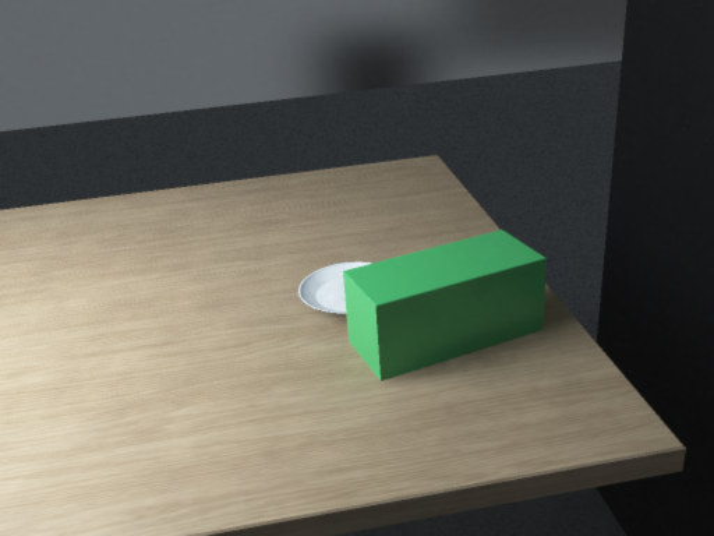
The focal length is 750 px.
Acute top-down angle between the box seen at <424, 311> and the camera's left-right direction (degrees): 23
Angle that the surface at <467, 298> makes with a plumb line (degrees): 0
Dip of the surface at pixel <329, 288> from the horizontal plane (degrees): 2
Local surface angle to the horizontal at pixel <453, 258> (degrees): 0
